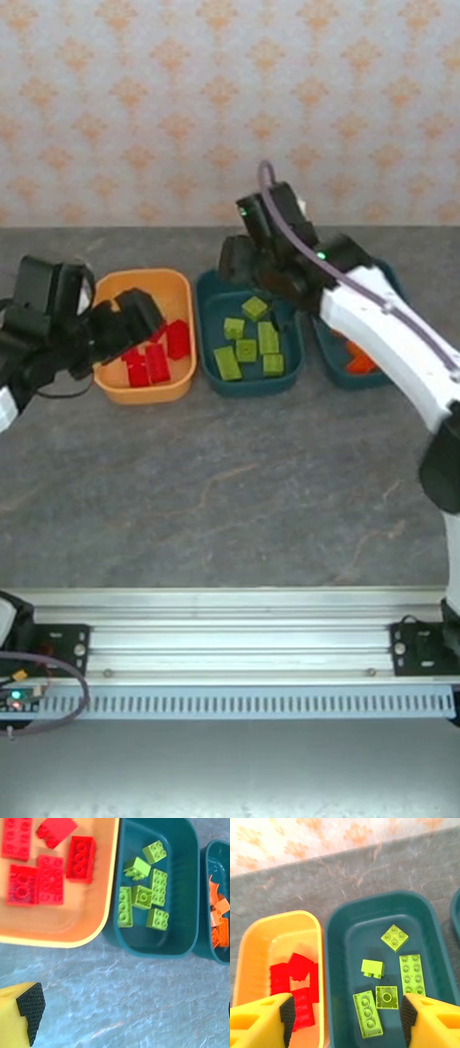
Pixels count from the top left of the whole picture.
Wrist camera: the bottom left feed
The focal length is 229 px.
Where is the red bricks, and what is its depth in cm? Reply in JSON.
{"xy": [40, 858], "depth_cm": 28.8}
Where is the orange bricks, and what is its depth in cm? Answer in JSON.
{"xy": [219, 917], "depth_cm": 47.9}
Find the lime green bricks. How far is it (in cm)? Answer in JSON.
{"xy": [145, 894], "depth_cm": 37.8}
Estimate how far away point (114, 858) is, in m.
0.30
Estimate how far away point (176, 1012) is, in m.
0.43
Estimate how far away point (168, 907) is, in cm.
42.7
